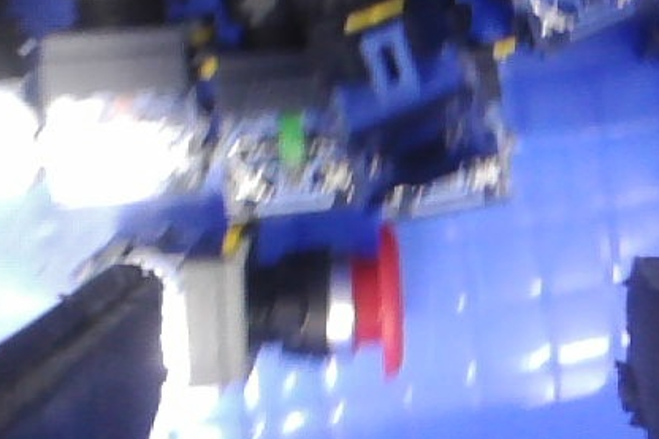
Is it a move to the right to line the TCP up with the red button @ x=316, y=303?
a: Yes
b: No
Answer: b
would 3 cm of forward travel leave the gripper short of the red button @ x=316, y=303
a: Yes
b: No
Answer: a
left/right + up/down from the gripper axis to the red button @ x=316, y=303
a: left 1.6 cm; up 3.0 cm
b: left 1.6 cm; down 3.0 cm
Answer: b
